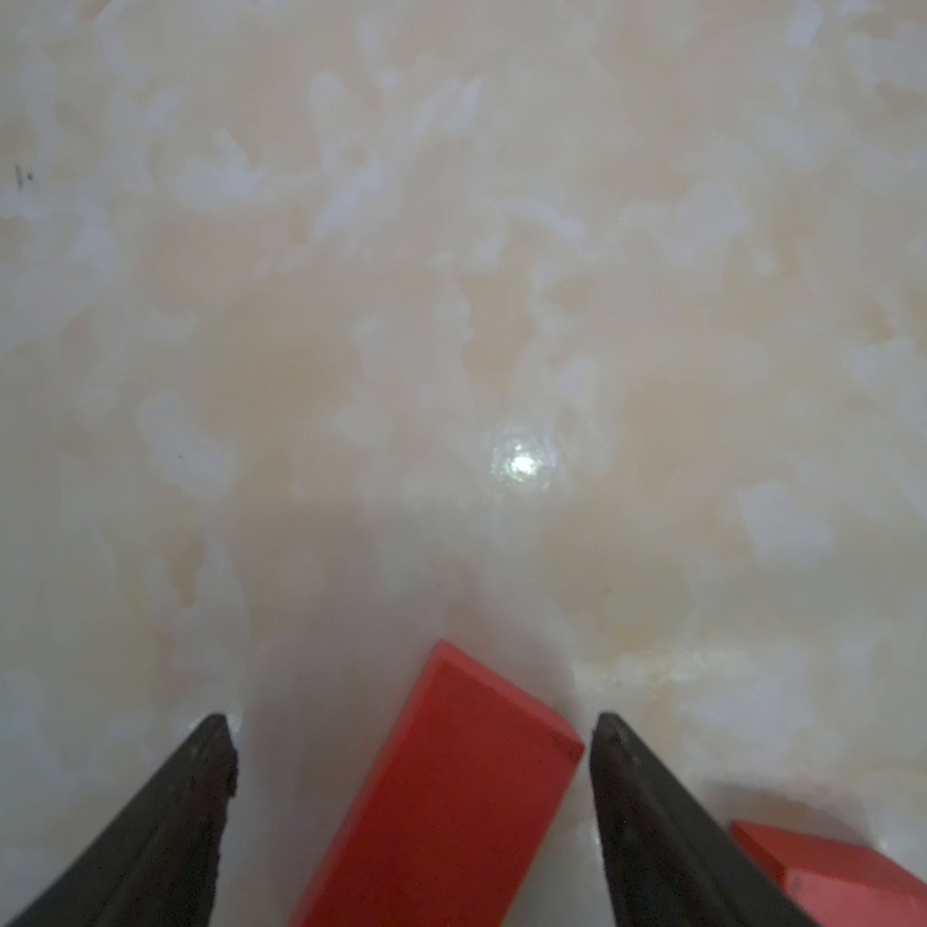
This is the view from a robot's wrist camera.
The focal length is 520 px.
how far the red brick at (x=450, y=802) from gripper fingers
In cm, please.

1.2 centimetres in a straight line.

